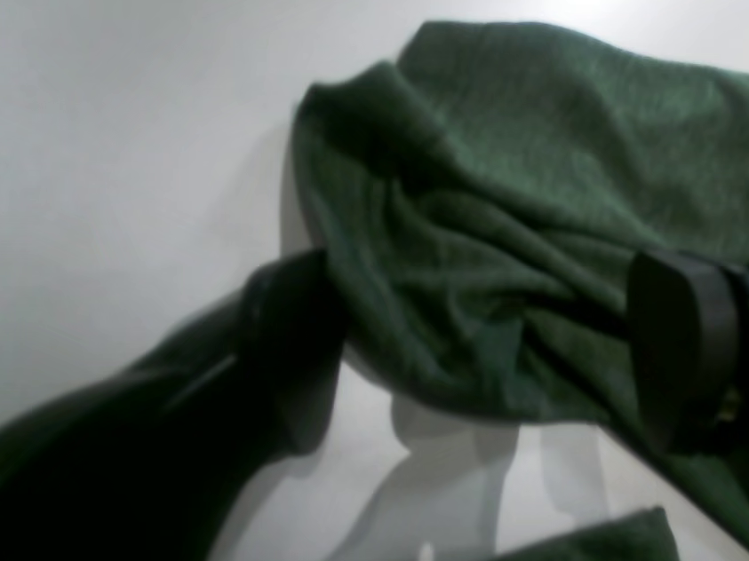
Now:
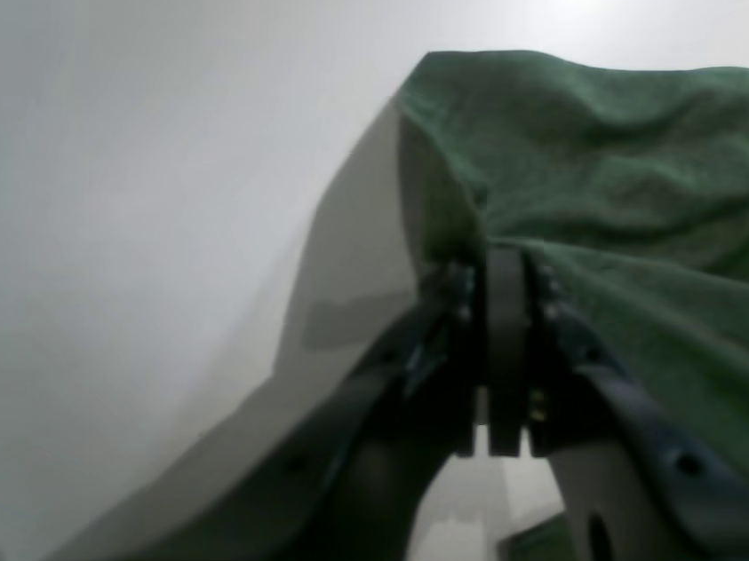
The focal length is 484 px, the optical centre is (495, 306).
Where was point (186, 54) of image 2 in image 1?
out of view
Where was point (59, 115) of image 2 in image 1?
out of view
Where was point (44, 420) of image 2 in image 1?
out of view
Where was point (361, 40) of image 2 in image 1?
out of view
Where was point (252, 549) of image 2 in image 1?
on the gripper
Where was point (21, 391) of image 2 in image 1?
out of view
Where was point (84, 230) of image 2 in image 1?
out of view
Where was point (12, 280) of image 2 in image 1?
out of view
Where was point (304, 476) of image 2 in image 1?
on the gripper
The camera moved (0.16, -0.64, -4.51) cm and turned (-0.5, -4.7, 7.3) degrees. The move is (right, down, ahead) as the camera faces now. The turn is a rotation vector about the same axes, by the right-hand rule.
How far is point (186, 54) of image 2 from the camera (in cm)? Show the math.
In image 1: out of view, so can't triangulate
Depth ≈ 15.7 cm
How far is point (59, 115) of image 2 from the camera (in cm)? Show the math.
In image 1: out of view, so can't triangulate
Depth ≈ 13.8 cm
